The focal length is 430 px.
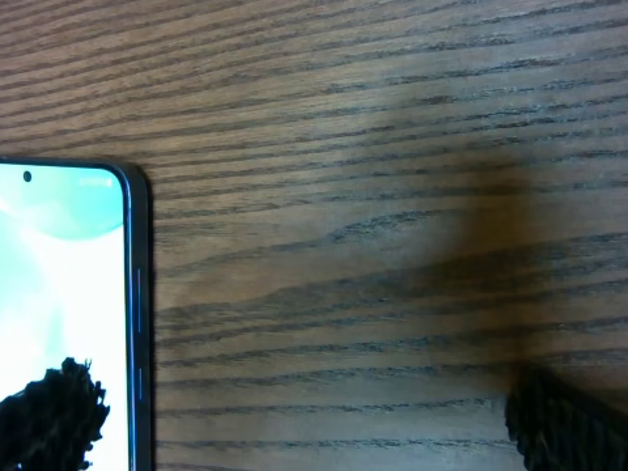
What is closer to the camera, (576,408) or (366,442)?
(576,408)

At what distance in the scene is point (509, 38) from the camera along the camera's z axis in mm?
90

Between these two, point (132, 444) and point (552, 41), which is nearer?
point (552, 41)

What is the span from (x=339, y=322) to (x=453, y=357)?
0.029 meters

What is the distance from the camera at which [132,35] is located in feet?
0.388

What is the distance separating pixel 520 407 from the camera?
97 mm

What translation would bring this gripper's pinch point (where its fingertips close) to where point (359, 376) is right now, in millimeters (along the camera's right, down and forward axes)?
(11, 2, 15)

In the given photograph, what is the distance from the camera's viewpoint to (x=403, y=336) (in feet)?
0.344

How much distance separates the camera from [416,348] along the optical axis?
0.104 meters

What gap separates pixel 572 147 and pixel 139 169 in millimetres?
110

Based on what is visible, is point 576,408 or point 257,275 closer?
point 576,408

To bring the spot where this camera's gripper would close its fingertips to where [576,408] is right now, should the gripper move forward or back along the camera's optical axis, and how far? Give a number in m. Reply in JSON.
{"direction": "back", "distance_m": 0.018}

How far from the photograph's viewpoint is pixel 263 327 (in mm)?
117

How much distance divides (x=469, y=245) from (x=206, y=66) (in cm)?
8.1

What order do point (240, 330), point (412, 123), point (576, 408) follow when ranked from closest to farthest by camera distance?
1. point (576, 408)
2. point (412, 123)
3. point (240, 330)

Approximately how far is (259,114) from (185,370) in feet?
0.254

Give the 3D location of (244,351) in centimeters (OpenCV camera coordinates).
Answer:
(-2.0, 3.2, 11.9)

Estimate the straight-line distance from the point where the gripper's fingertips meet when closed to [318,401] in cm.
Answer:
2.2

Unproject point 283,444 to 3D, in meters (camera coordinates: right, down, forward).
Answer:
(-0.009, 0.059, 0.119)

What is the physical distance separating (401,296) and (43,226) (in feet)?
0.346

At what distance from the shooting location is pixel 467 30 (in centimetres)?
9.2

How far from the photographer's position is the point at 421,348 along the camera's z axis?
4.08 inches

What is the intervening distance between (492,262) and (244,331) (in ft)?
0.221

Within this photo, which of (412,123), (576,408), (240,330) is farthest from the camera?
(240,330)

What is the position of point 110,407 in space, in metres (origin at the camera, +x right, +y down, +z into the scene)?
(-0.061, 0.051, 0.126)

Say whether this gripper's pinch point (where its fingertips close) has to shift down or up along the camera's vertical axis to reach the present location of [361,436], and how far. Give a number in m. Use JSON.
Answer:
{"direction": "down", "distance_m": 0.019}

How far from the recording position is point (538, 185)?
0.091 metres
